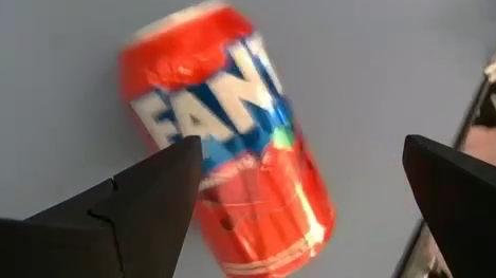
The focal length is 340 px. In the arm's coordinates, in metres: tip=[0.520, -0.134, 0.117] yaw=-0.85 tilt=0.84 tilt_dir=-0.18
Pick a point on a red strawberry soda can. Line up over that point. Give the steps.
Red strawberry soda can: at (201, 88)
Spot straight below the gripper: (228, 149)
Offset right in the image ≈ -0.012 m
Offset up in the image ≈ 0.025 m
Image right, in the arm's axes = (cos(yaw), sin(yaw)) = (cos(-0.85), sin(-0.85)) = (0.660, -0.751)
Image up, in the arm's axes = (-sin(yaw), cos(yaw)) = (0.751, 0.660)
Move = offset right * image right + offset up * image up = -0.012 * (0.660, -0.751) + 0.025 * (0.751, 0.660) = (0.011, 0.026) m
Target = tip + move = (0.520, -0.134) + (0.011, 0.026) = (0.531, -0.108) m
Distance to move = sqrt(0.011^2 + 0.026^2) = 0.028 m
Lined up before moving (within 0.02 m)? 0.028 >= 0.02, so no
